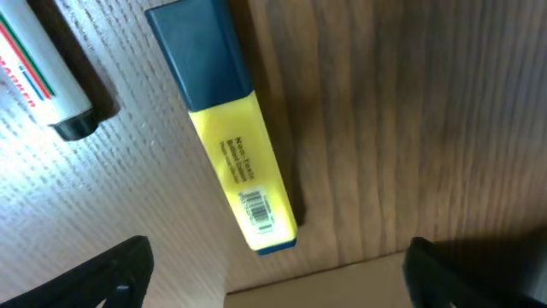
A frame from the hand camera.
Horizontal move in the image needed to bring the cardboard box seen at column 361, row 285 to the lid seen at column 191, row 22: left.
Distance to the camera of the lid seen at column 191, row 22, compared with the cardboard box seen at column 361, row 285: closer.
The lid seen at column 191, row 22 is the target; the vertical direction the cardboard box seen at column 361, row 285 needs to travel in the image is up.
